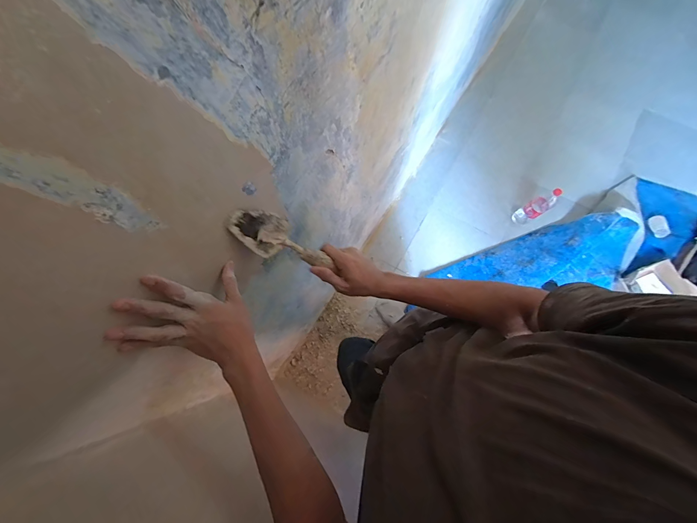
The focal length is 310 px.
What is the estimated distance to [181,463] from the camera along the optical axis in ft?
1.492

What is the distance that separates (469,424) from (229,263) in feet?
1.156

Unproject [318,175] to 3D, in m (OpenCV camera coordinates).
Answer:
(-0.054, -0.158, 0.559)

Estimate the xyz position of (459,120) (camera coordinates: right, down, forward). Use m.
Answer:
(0.622, -0.786, 1.708)

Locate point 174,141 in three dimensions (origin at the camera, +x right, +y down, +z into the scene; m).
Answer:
(-0.149, -0.103, 0.261)

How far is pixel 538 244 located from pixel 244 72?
1.575m

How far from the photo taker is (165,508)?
1.321ft

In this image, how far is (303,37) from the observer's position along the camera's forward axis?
13.01 inches

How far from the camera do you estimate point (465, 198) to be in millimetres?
1601

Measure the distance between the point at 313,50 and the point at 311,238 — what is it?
41.1cm

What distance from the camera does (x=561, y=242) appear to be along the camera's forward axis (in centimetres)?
145.5

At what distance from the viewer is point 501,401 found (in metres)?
0.236

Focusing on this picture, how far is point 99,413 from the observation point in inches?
15.92

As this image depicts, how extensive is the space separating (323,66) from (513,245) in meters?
1.400

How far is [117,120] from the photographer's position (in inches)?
8.31

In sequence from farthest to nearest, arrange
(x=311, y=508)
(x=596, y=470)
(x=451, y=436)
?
(x=311, y=508) > (x=451, y=436) > (x=596, y=470)

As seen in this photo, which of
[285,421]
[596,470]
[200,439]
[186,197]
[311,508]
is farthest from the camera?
[200,439]

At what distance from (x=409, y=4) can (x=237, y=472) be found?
2.723 ft

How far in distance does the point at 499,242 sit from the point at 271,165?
4.662 ft

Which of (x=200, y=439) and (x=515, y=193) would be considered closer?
(x=200, y=439)

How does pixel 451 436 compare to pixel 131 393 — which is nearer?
pixel 451 436

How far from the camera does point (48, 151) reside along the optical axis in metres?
0.185

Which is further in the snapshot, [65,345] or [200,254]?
[65,345]
